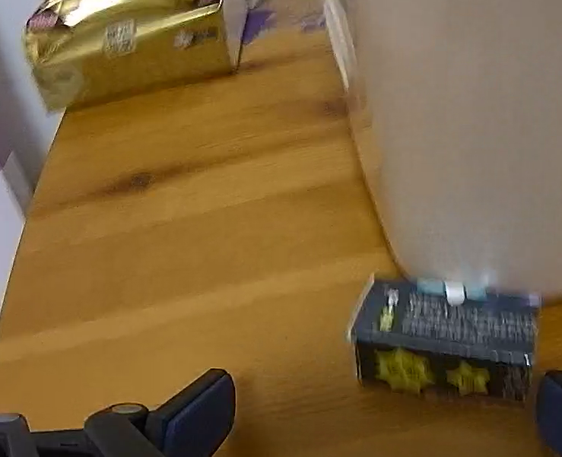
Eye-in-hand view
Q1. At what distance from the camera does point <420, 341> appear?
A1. 14.2 centimeters

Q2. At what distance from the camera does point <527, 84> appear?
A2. 10.3 centimeters

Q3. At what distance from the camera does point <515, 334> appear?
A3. 13.7 centimeters

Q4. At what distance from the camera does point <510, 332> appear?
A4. 13.8 centimeters

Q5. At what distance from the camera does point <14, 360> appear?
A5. 19.8 centimeters

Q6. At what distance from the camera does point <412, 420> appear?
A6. 15.0 centimeters

